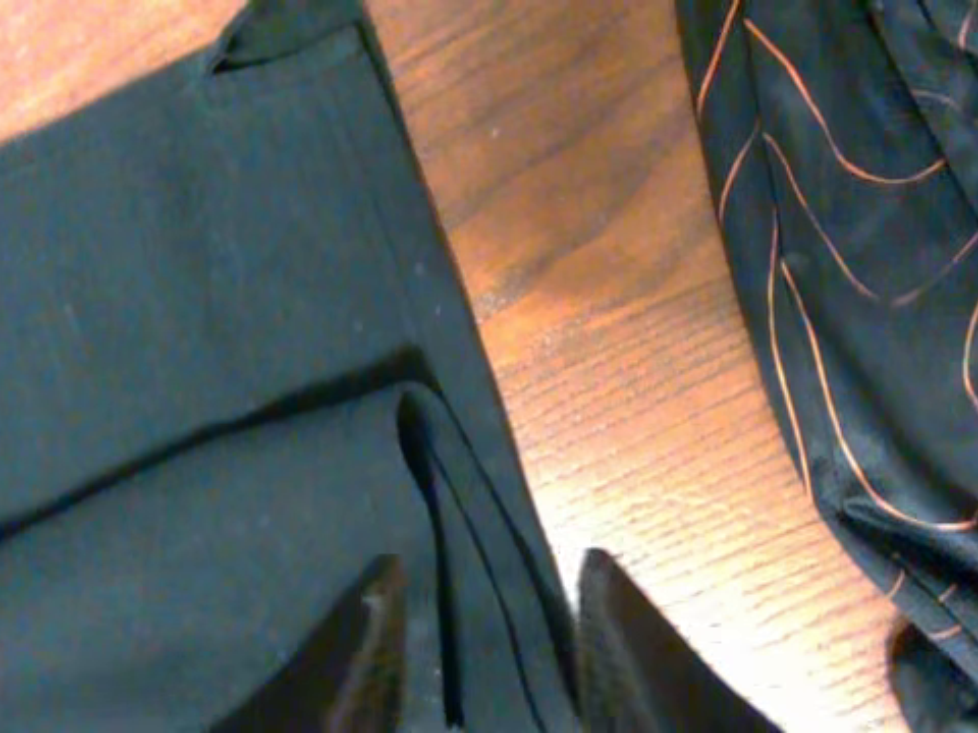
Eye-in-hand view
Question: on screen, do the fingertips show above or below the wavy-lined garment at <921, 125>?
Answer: below

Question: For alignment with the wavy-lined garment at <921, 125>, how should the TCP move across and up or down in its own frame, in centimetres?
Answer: 10.8 cm to the right and 5.7 cm up

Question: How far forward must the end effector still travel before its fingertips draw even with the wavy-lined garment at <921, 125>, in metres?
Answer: 0.102 m

